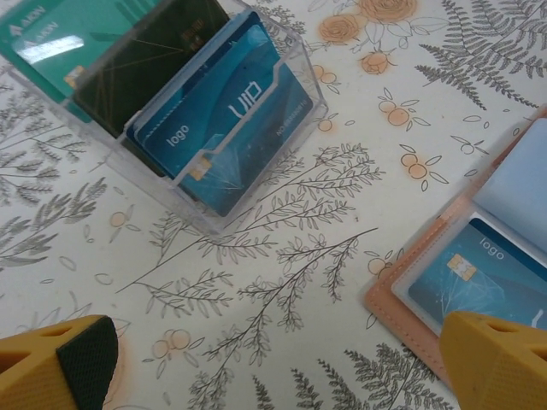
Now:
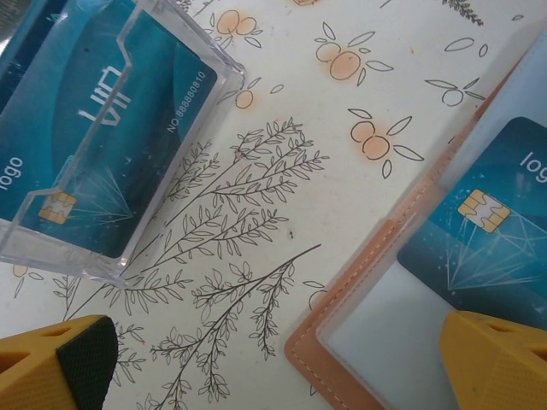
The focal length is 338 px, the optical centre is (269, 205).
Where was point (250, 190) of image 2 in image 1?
[327, 186]
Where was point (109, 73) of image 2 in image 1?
[253, 85]
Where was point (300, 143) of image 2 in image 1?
[365, 160]
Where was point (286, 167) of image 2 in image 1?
[355, 175]
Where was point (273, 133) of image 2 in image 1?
[346, 151]
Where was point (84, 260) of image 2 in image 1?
[200, 213]
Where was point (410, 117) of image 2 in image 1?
[440, 156]
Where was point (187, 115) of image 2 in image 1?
[290, 126]
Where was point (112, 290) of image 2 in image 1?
[205, 245]
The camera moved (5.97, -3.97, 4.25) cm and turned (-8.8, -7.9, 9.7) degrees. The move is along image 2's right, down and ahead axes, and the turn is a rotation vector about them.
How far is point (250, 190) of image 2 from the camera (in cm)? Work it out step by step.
Match in image 1: (327, 186)
Lens distortion: small
Without the rotation = (327, 186) rotated by (8.8, 7.9, -9.7) degrees = (369, 117)
Parallax in x = 369 - 250 = 119 px
Pixels from centre = 369 - 269 = 100 px
Depth = (focal length * move right - pixels from centre * move ahead) / parallax = (338 * 5.97 - 100 * 4.25) / 119 = (2017.86 - 425) / 119 = 1592.86 / 119 = 13.4 cm
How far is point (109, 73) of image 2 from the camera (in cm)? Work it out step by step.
Match in image 1: (253, 85)
Lens distortion: small
Without the rotation = (253, 85) rotated by (8.8, 7.9, -9.7) degrees = (274, 24)
Parallax in x = 274 - 109 = 165 px
Pixels from centre = 274 - 269 = 5 px
Depth = (focal length * move right - pixels from centre * move ahead) / parallax = (338 * 5.97 - 5 * 4.25) / 165 = (2017.86 - 21.25) / 165 = 1996.61 / 165 = 12.1 cm
